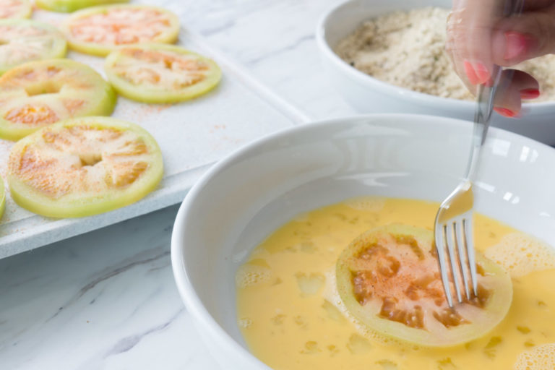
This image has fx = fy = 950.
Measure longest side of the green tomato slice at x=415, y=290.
7.4 cm

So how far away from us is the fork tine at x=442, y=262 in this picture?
40.0 cm

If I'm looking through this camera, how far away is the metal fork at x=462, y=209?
41.8 cm

